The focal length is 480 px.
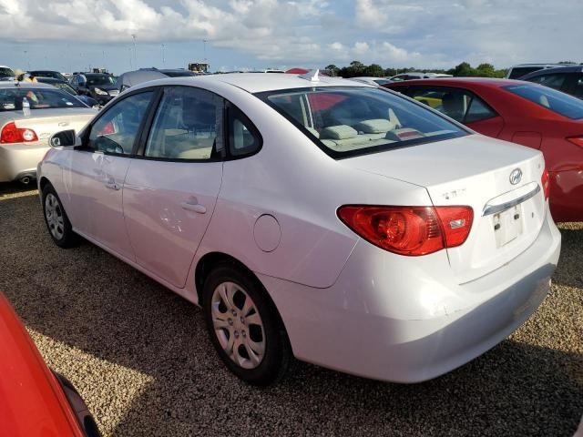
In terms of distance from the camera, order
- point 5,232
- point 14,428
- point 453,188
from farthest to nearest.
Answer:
point 5,232 > point 453,188 > point 14,428

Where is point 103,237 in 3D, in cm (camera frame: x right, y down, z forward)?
(-142, 14, 366)

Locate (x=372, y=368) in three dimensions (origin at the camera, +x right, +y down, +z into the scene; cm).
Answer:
(33, 61, 197)

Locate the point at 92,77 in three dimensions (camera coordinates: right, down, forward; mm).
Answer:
(-9757, -6899, 23750)

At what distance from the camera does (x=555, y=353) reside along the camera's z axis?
2.75m

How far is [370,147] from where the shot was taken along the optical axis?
2.33m

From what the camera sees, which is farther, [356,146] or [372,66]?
[372,66]

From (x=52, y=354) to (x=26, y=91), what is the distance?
5872 millimetres

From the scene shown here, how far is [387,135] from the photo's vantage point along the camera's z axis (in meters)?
2.52

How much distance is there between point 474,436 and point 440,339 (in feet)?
2.01

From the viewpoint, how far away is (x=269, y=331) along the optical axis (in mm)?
2279

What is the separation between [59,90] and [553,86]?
8489 mm

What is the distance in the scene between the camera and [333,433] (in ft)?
7.28

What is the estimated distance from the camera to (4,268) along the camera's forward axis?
4258 mm

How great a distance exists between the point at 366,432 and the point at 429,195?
1144 mm

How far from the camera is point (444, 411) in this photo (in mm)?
2322

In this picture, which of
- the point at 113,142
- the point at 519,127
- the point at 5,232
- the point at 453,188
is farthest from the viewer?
the point at 5,232

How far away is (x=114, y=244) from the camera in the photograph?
3523 mm

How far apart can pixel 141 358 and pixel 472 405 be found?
1823 mm

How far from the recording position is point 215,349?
2.79m

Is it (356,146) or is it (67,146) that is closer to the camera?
(356,146)

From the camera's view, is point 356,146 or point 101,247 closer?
point 356,146

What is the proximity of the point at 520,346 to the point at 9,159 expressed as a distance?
19.9 feet
